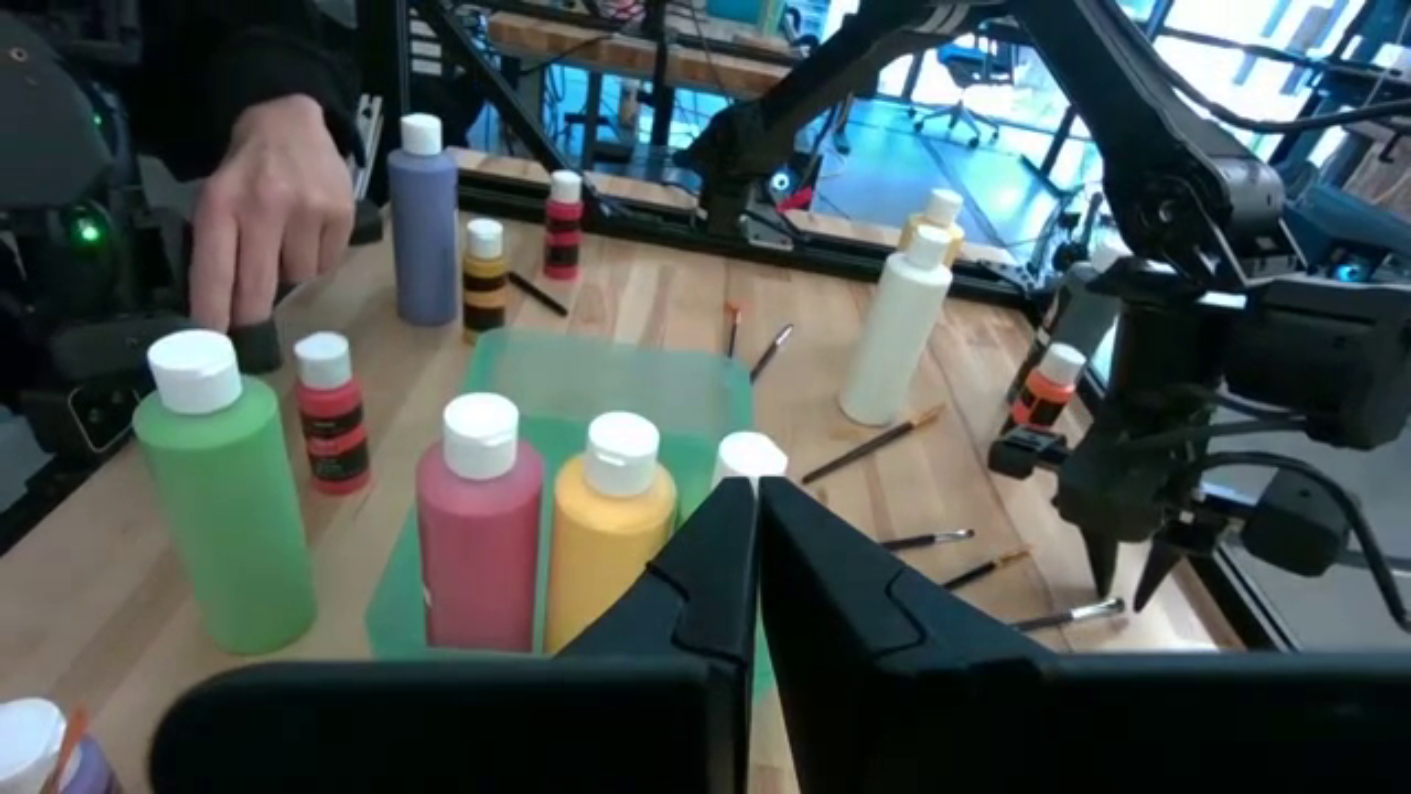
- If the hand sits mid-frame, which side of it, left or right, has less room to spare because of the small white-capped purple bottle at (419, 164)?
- left
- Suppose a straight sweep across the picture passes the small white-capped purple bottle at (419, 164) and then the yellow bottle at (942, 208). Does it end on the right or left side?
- right
